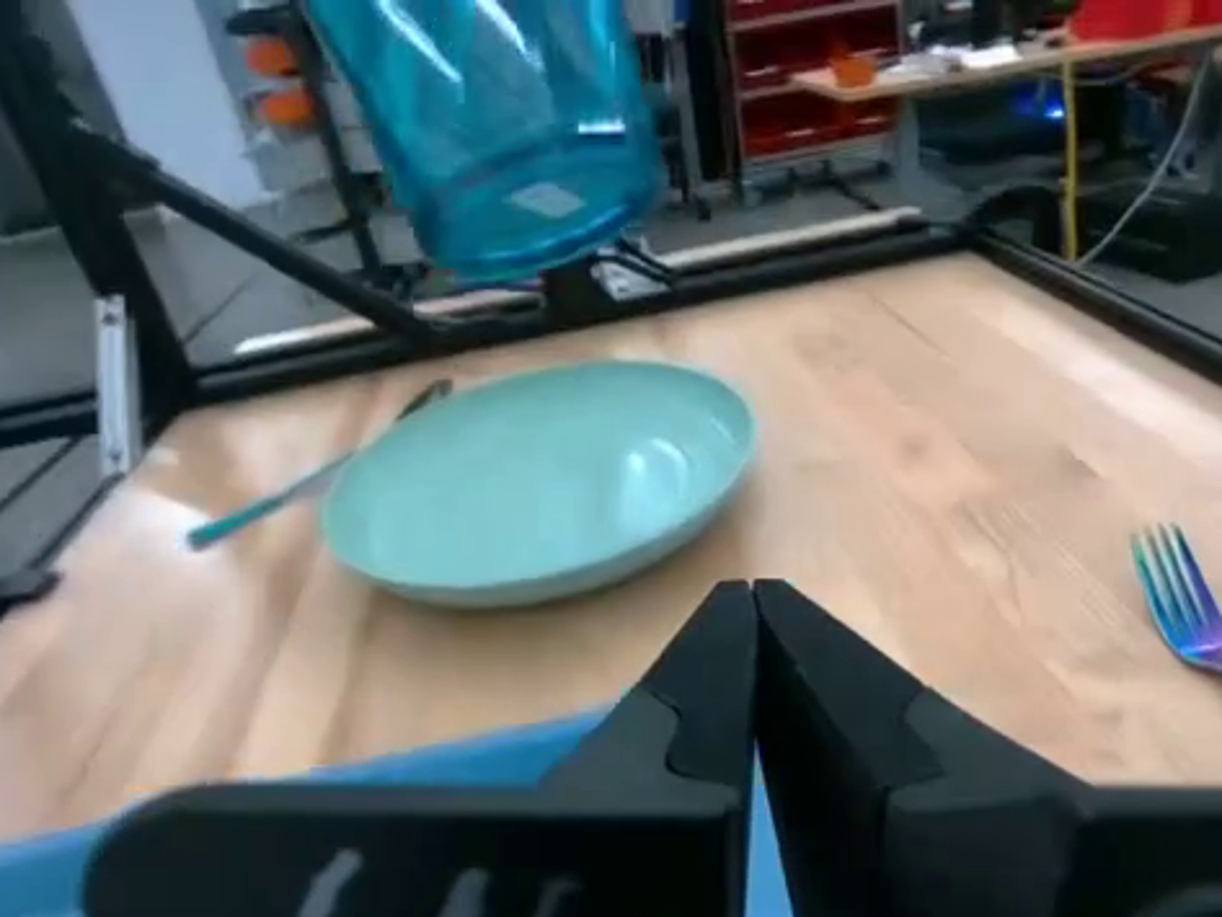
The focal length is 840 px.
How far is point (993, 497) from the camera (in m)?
0.417
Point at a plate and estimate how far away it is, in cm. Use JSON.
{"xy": [561, 473], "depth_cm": 50.8}
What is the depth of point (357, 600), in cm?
42.5
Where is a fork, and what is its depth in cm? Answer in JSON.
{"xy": [1197, 634], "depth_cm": 31.6}
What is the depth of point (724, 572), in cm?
39.9
